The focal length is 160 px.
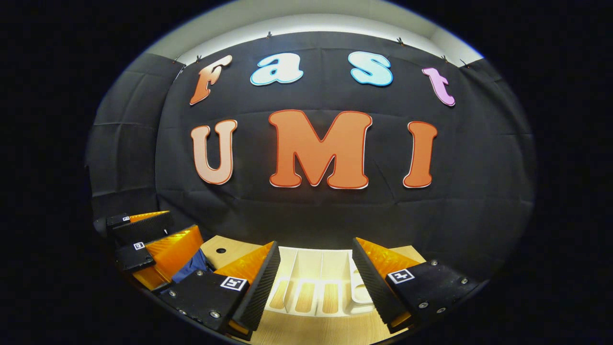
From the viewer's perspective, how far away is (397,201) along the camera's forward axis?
0.44 meters

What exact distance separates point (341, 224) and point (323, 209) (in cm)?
8.9

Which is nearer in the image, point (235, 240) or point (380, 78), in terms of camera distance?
point (380, 78)

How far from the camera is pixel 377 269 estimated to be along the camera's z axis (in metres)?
0.08

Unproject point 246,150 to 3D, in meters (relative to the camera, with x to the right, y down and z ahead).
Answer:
(-0.204, -0.099, 0.491)

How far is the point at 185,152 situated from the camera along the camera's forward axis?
1.750ft

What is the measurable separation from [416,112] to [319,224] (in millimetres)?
556

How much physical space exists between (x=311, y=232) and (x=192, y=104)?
0.81 m

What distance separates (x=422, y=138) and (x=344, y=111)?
280mm

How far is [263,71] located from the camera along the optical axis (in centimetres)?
43.5

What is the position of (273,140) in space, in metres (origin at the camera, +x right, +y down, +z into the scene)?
(-0.105, -0.127, 0.468)

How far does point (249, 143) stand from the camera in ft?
1.59

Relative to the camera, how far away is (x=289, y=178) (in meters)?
0.47

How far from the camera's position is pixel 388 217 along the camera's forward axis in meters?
0.45

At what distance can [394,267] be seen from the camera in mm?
72

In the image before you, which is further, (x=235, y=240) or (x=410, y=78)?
(x=235, y=240)

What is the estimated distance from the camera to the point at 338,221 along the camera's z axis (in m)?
0.48

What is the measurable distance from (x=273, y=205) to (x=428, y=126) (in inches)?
24.72

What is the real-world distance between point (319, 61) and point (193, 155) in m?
0.67

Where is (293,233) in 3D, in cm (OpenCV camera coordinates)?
(-4.7, 23.4, 52.4)

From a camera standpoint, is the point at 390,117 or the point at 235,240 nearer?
the point at 390,117
